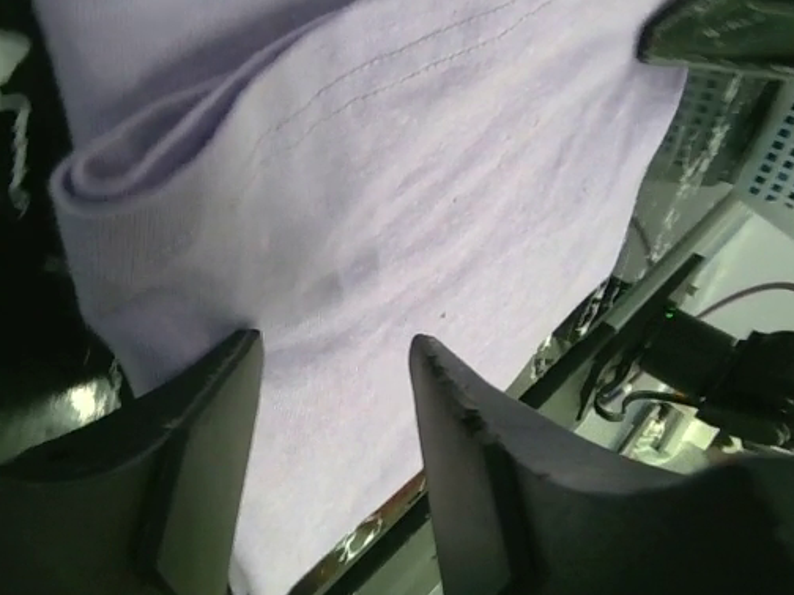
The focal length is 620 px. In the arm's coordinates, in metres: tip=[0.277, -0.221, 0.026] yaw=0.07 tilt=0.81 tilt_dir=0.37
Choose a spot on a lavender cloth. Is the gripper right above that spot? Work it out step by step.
Lavender cloth: pixel (421, 162)
Spot straight below the gripper: (298, 326)
Offset right in the image ≈ 0.042 m
Offset up in the image ≈ 0.032 m
Image right, in the arm's axes = (cos(yaw), sin(yaw)) = (cos(0.07), sin(0.07)) = (0.998, 0.070)
Image up, in the arm's axes = (-sin(yaw), cos(yaw)) = (-0.070, 0.998)
Move = offset right * image right + offset up * image up = 0.042 * (0.998, 0.070) + 0.032 * (-0.070, 0.998) = (0.040, 0.035) m
New position = tip + move = (0.277, -0.221) + (0.040, 0.035) = (0.317, -0.186) m
Distance to move = sqrt(0.040^2 + 0.035^2) = 0.053 m
Lined up (within 0.02 m)? 0.053 >= 0.02, so no
